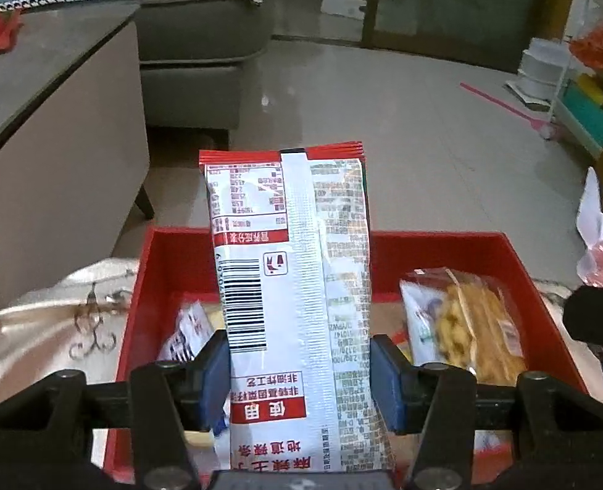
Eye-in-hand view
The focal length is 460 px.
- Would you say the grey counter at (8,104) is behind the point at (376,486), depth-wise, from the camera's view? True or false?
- true
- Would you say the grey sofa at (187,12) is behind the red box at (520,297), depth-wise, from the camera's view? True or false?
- true
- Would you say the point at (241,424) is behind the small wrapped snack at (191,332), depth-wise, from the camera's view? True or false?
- false
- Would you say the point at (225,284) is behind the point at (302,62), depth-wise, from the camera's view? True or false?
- false
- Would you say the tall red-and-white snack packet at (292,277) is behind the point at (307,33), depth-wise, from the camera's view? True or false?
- false
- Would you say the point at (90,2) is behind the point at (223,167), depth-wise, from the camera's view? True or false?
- true
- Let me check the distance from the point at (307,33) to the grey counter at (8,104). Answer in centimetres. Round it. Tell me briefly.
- Estimated: 160 cm.
